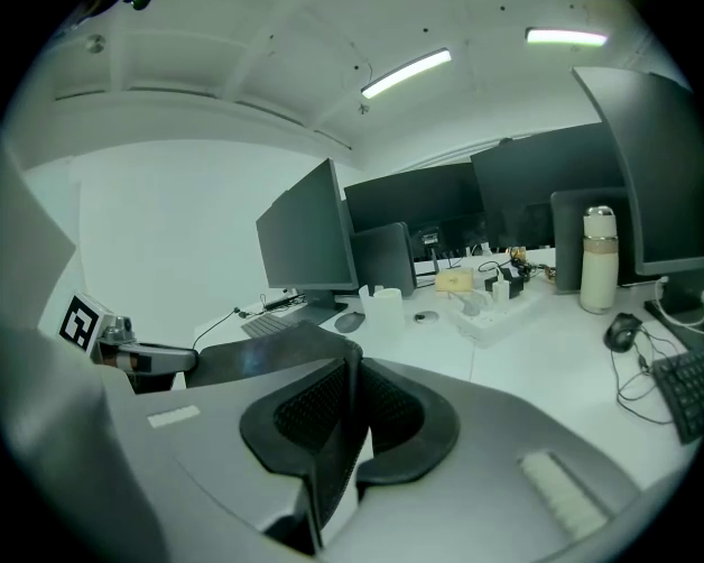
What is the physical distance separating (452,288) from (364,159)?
3.912m

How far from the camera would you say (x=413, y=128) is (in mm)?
2412

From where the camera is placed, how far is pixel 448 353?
0.266 m

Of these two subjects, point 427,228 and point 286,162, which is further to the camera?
point 286,162

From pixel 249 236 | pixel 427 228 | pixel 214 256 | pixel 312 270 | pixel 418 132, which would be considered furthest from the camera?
pixel 418 132

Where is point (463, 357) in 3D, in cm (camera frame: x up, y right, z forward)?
(-13.0, 19.0, 24.5)

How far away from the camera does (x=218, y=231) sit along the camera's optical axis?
1407mm

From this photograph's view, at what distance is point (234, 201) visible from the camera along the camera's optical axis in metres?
1.537

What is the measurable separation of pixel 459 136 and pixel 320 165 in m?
3.295

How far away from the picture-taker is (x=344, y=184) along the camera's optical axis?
9.776 feet

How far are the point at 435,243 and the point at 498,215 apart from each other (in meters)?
0.266

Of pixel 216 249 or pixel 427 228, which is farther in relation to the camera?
pixel 216 249

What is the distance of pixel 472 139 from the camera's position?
1900 mm

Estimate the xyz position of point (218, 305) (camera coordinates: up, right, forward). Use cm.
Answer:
(-23.9, -128.8, 137.3)

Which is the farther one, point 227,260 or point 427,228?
point 227,260

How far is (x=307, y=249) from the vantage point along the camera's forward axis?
0.477 m

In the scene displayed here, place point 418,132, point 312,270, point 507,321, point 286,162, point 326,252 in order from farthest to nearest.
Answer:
point 418,132 → point 286,162 → point 312,270 → point 326,252 → point 507,321

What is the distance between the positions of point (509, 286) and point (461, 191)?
496 mm

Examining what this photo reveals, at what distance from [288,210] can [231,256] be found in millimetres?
1442

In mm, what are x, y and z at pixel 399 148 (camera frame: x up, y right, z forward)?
(2611, 940, 2736)

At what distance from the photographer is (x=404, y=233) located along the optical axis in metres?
0.480

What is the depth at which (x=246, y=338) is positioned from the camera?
20.47 inches

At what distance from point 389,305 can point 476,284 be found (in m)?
0.378
